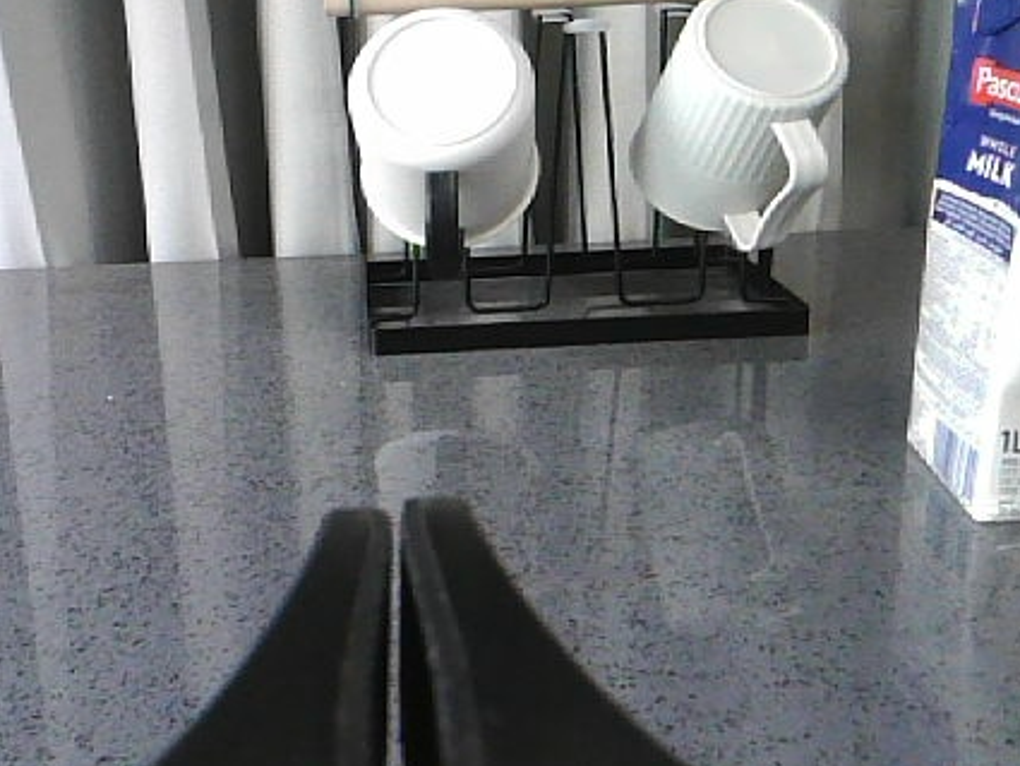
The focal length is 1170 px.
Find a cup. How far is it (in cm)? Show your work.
Pixel: (726, 157)
Edge pixels: (697, 227), (801, 0)
Apparent size = √((801 - 697)² + (227 - 0)²) = 250 px
Actual size ≈ 11.7 cm
Depth = focal length · actual size / apparent size = 1170 · 11.7 / 250 = 54.8 cm
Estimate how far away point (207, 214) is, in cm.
76.8
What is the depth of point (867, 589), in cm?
37.3
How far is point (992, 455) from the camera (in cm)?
40.6
